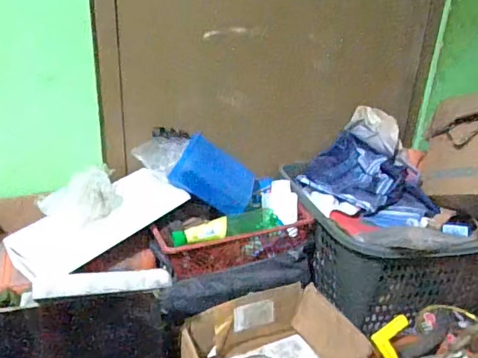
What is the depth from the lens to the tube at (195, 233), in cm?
92.8
